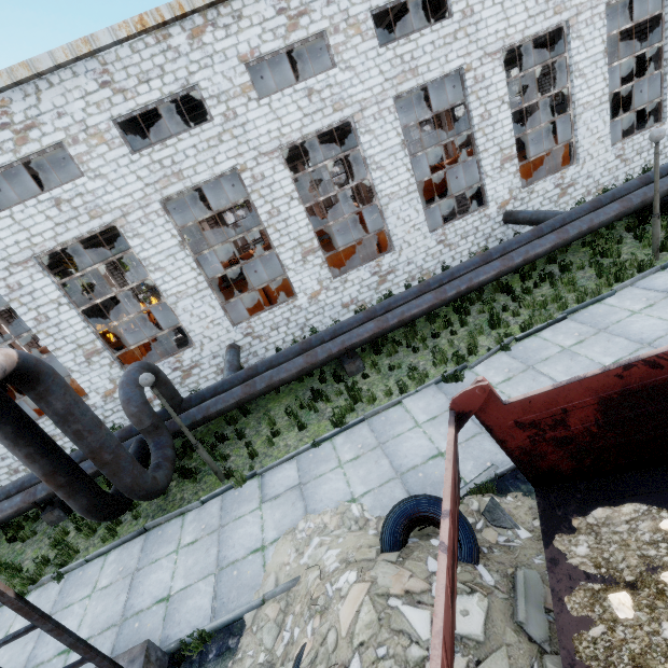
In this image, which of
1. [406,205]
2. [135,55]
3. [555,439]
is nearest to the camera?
[555,439]

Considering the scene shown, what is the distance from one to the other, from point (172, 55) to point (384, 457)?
1306 centimetres

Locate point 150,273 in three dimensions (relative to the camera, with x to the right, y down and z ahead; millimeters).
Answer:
(-6631, -2181, 12435)

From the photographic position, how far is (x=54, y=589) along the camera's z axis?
7.84 m

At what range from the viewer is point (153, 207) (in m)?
11.8

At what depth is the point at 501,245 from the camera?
11.9 m

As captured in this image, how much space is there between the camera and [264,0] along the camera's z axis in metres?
10.7

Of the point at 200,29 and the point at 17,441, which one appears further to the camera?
the point at 200,29

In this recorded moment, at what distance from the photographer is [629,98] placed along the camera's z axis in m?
23.7

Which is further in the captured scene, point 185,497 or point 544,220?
point 544,220

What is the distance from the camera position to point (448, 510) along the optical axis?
3003 millimetres

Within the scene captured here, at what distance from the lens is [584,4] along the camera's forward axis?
1300 cm

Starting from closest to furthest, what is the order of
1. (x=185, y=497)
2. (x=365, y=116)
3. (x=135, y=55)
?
(x=185, y=497), (x=135, y=55), (x=365, y=116)

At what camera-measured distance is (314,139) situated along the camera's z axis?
94.4 feet

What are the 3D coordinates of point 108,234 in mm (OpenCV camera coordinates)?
(-17401, -7647, 26578)

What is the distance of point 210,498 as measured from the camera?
841 cm

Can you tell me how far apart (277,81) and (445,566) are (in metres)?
26.0

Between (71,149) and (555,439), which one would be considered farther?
(71,149)

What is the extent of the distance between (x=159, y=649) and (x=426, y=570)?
4.58m

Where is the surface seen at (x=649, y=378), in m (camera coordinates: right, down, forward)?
(2.86, 0.41, 3.14)

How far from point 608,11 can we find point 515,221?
74.3ft

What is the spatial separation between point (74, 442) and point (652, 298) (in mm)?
13341

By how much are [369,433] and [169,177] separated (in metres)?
10.5
